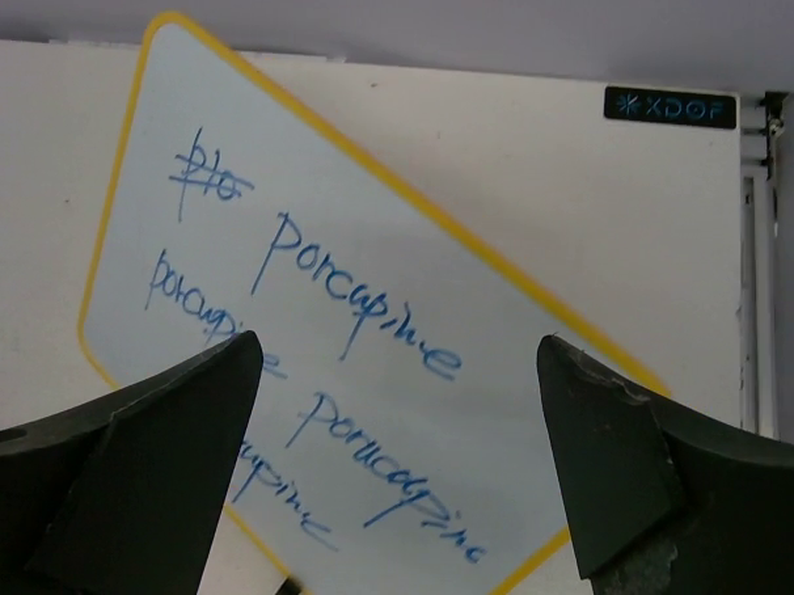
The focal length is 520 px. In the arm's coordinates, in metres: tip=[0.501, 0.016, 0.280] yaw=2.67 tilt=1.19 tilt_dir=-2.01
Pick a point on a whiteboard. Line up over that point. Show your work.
Whiteboard: pixel (395, 471)
Going straight down, the gripper lands at: (428, 388)
Gap right in the image ≈ -0.022 m
Gap up in the image ≈ -0.041 m
Image right, in the arm's axes = (cos(yaw), sin(yaw)) = (cos(2.67), sin(2.67)) = (-0.891, 0.454)
Image up, in the arm's axes = (-sin(yaw), cos(yaw)) = (-0.454, -0.891)
Move = gap right × image right + gap up × image up = -0.022 × (-0.891, 0.454) + (-0.041) × (-0.454, -0.891) = (0.038, 0.027) m
New position = tip + move = (0.501, 0.016) + (0.038, 0.027) = (0.539, 0.043) m
Distance to move = √(0.038² + 0.027²) = 0.047 m
Already lined up (within 0.02 m)? 0.047 ≥ 0.02, so no
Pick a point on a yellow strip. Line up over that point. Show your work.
Yellow strip: pixel (376, 168)
Going straight down, the gripper lands at: (428, 388)
Gap right in the image ≈ -0.021 m
Gap up in the image ≈ 0.099 m
Image right, in the arm's axes = (cos(yaw), sin(yaw)) = (cos(2.67), sin(2.67)) = (-0.891, 0.454)
Image up, in the arm's axes = (-sin(yaw), cos(yaw)) = (-0.454, -0.891)
Move = gap right × image right + gap up × image up = -0.021 × (-0.891, 0.454) + 0.099 × (-0.454, -0.891) = (-0.026, -0.098) m
New position = tip + move = (0.501, 0.016) + (-0.026, -0.098) = (0.475, -0.082) m
Distance to move = √((-0.026)² + (-0.098)²) = 0.101 m
Already lined up (within 0.02 m)? 0.101 ≥ 0.02, so no
